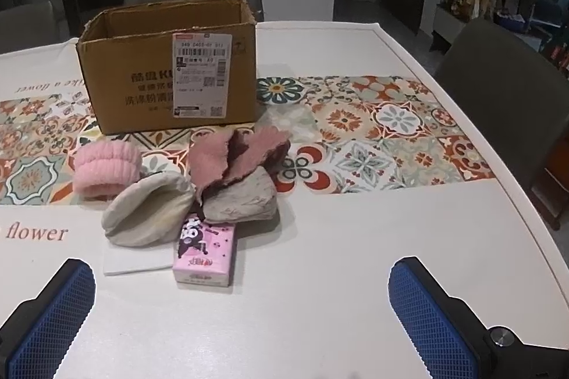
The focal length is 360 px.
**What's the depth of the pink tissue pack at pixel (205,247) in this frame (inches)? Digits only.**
12.7

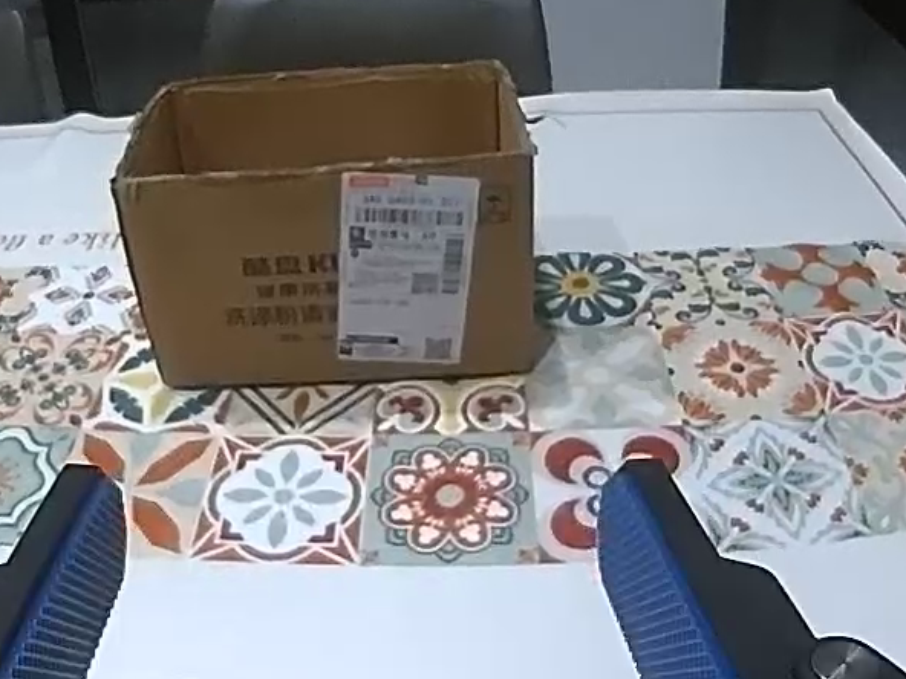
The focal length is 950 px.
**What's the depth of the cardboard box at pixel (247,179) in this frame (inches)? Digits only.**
19.7

